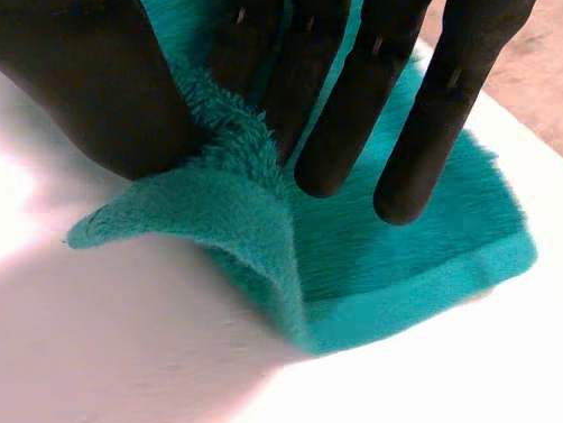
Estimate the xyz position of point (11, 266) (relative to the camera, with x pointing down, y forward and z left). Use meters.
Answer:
(0.013, 0.102, 0.064)

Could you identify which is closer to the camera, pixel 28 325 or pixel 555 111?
pixel 28 325

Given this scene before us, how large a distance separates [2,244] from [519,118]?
610 millimetres

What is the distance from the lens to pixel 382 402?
13.6 centimetres

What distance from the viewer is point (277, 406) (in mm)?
116

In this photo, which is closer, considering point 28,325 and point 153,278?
point 28,325

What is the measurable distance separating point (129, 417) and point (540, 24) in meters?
0.61

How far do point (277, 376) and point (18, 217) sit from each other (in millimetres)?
81

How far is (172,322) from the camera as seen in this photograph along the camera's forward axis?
0.11 meters

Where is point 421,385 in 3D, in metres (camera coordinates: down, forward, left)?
(0.057, 0.146, -0.045)

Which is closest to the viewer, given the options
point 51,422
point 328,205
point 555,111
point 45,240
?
point 51,422

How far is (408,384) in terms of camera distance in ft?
0.47

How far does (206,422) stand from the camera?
0.339 ft

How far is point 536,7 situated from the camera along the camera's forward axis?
0.53m

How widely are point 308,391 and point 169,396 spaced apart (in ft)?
0.13

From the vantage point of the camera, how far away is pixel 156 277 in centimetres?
12.0

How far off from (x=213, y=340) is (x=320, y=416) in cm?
3.6

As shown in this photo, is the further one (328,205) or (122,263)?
(328,205)

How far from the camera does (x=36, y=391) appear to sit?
89mm

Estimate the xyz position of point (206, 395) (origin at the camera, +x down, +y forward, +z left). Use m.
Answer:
(0.045, 0.107, 0.018)

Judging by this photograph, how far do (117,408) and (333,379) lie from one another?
0.207 ft

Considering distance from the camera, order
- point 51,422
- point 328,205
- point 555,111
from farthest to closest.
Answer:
point 555,111
point 328,205
point 51,422

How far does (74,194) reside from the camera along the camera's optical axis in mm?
122
